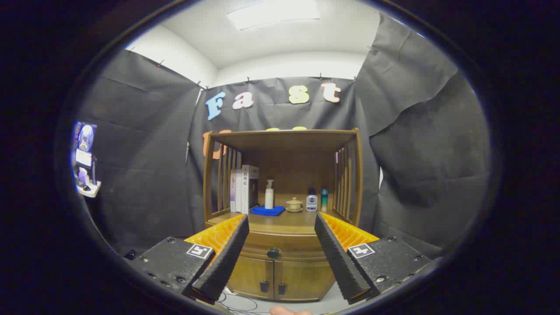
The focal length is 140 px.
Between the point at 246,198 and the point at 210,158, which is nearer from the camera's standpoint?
the point at 210,158

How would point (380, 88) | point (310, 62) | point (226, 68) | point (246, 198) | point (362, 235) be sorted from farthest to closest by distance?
point (226, 68), point (310, 62), point (380, 88), point (246, 198), point (362, 235)

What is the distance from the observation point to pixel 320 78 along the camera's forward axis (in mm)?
1323

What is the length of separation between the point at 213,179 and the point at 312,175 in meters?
0.84

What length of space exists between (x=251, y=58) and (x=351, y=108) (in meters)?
2.31

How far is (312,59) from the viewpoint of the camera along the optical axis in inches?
67.90

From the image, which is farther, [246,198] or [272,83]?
[272,83]

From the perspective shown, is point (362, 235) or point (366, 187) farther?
point (366, 187)

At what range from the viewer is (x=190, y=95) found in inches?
45.97

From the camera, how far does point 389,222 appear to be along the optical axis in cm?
63.9

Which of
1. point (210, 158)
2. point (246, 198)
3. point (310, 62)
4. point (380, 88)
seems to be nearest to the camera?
point (210, 158)

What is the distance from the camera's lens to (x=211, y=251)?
62 mm

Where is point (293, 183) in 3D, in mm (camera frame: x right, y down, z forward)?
(55, 155, 771)

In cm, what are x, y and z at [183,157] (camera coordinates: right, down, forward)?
(-94.5, -2.0, 108.0)

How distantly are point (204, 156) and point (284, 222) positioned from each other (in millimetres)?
1034

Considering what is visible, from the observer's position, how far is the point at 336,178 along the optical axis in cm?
70.3

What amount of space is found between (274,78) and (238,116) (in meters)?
0.70

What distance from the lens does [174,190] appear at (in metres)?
0.93

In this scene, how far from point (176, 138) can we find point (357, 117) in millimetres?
1701

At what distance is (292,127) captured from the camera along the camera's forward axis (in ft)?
3.88

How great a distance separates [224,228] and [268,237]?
0.37 metres

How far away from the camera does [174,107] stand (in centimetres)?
98.5

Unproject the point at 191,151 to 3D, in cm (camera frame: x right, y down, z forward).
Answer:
(-90.7, -8.9, 116.4)
